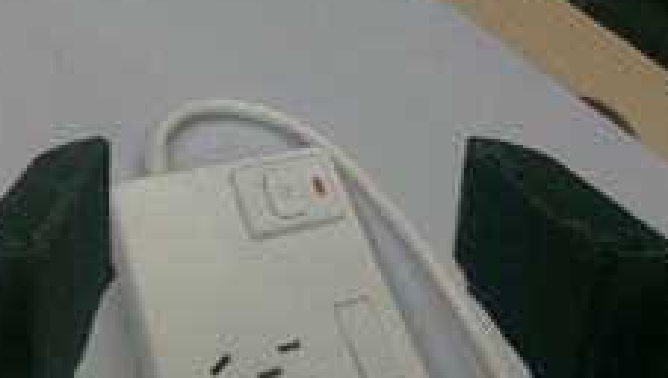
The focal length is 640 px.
what is distance between point [335, 57] and the long white plastic power strip located at [273, 346]
Report lengths in metres. 0.15 m
is the camera less than 0.1 m away from point [255, 48] no
Estimate the true distance between point [255, 48] and point [36, 184]. Report lengths in metres. 0.23 m
